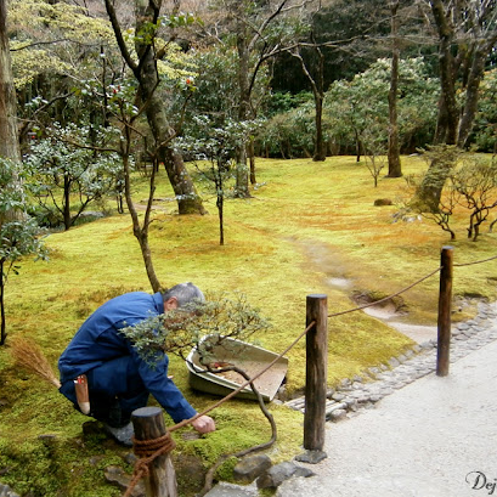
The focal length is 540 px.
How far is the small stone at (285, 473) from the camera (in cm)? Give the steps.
Opposite edges: (258, 487), (310, 469)
Real size ≈ 34.2 cm
Size in pixels = √((310 − 258)² + (487 − 469)²) = 55 px
Depth = focal length × real size / size in pixels = 540 × 34.2 / 55 = 335.8 cm
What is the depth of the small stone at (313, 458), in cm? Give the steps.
Opposite edges: (294, 457), (326, 457)
Real size ≈ 21.4 cm
Size in pixels = 326 − 294 = 32 px
Depth = focal length × real size / size in pixels = 540 × 21.4 / 32 = 361.1 cm
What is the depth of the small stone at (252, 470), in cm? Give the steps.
Opposite edges: (234, 478), (268, 456)
Real size ≈ 25.7 cm
Size in pixels = √((268 − 234)² + (478 − 456)²) = 40 px
Depth = focal length × real size / size in pixels = 540 × 25.7 / 40 = 346.9 cm
